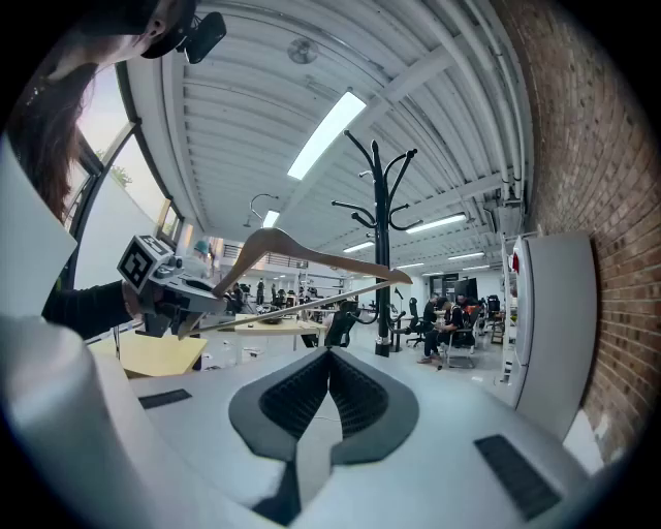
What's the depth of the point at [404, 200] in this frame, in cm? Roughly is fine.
around 264 cm
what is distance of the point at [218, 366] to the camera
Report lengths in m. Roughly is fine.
around 1.60 m
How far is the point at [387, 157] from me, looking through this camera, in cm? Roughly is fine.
around 176 cm
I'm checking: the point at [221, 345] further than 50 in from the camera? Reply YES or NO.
YES
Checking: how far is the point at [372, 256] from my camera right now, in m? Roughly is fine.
around 4.31 m
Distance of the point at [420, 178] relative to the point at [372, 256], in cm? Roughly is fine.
around 254 cm
